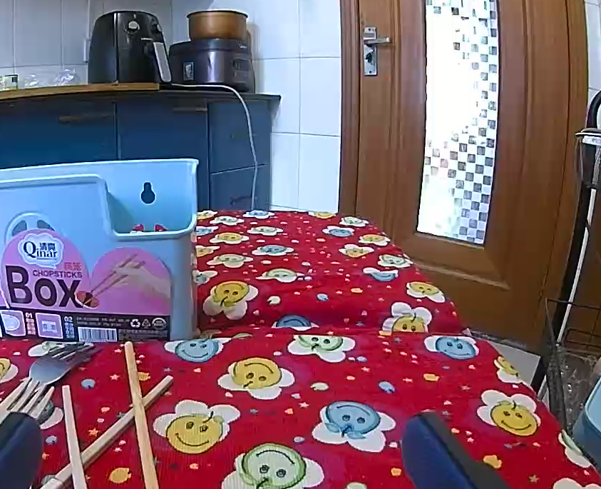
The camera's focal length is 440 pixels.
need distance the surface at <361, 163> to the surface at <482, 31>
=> The distance is about 66.1 cm.
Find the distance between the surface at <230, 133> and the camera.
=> About 143.9 cm from the camera.
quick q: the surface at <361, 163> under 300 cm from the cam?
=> Yes.
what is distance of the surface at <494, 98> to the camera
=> 131.0 cm from the camera.
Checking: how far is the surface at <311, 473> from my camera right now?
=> Close to 15.9 cm.
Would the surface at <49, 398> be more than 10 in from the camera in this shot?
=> No.
